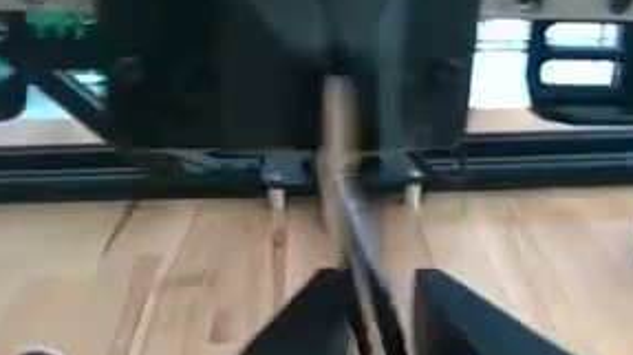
Estimate the distance between the camera and the surface at <157, 316>. Give it in millimeters. Answer in a sentence.
The range from the camera to the surface at <157, 316> is 440 mm.
Which of the surface at <552, 177> and the surface at <492, 285> is at the front, depth-wise? Answer in a sentence.
Comparing the surface at <552, 177> with the surface at <492, 285>, the nearer to the camera is the surface at <492, 285>.
distance camera the surface at <424, 120>
Give it in millimeters. Answer in a sentence.
The estimated depth of the surface at <424, 120> from the camera is 142 mm.
Need the camera-distance difference: the surface at <453, 230> minus the surface at <290, 351>. Give it in millimeters. Answer in a sentence.
The surface at <453, 230> sits deeper in the scene than the surface at <290, 351>, by 447 mm.
How much distance lies between the surface at <195, 166> and the surface at <492, 285>, point to point in millimeters? Answer in a sentence.
Taking depth into account, the surface at <195, 166> and the surface at <492, 285> are 257 mm apart.
Find the depth of the surface at <195, 166>. Give it in millimeters. Answer in a sentence.
The camera is separated from the surface at <195, 166> by 583 mm.
